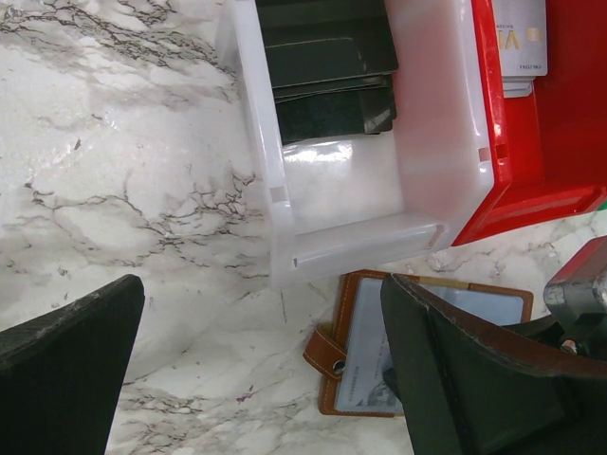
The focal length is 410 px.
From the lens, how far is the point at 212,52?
0.250 meters

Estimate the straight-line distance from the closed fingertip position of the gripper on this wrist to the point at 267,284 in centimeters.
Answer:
12.2

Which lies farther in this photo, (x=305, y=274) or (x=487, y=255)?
(x=487, y=255)

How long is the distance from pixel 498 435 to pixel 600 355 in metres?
0.088

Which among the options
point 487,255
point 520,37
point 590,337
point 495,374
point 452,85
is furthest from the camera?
point 487,255

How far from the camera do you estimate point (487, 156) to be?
0.216 meters

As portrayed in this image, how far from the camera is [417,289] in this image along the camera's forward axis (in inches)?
4.95

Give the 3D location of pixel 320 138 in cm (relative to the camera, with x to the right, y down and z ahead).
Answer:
(1.1, -5.8, 27.1)

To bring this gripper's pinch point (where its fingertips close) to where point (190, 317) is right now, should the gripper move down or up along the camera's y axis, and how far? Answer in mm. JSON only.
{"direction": "down", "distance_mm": 36}

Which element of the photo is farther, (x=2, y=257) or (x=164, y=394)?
(x=164, y=394)

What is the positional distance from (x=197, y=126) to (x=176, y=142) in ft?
0.053

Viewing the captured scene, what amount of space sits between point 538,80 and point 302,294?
0.233 m

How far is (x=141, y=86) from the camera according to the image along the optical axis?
24.0 cm

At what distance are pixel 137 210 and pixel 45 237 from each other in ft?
0.176

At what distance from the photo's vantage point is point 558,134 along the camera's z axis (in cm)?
30.5

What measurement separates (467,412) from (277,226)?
0.396 feet

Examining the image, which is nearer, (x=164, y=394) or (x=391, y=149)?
(x=164, y=394)

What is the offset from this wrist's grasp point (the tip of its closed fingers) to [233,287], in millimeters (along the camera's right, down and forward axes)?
(-31, 18, 114)

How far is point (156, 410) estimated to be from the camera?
25.4cm

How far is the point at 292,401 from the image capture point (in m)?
0.279

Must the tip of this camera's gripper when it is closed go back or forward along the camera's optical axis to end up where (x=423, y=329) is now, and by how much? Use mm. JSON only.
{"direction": "back", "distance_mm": 39}

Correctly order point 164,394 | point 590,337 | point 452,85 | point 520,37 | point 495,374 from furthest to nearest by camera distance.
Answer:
point 520,37, point 164,394, point 452,85, point 590,337, point 495,374

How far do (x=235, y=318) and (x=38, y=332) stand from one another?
0.182 m

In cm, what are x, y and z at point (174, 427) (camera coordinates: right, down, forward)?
(-8.3, 12.9, 25.8)

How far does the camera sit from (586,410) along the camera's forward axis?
0.178ft

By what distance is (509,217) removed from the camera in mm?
276

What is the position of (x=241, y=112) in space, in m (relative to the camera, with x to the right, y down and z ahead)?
(-0.039, -0.072, 0.257)
